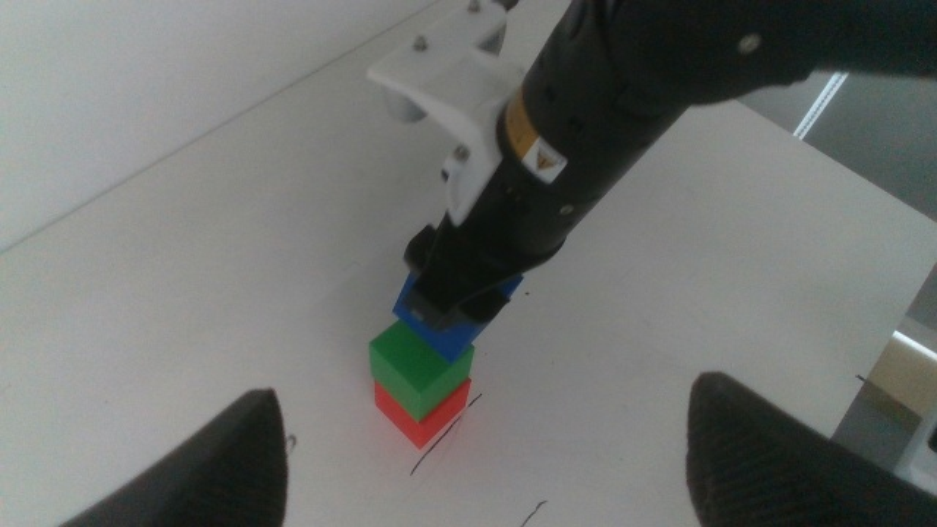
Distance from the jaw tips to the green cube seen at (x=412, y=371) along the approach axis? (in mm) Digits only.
263
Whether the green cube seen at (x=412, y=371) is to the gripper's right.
no
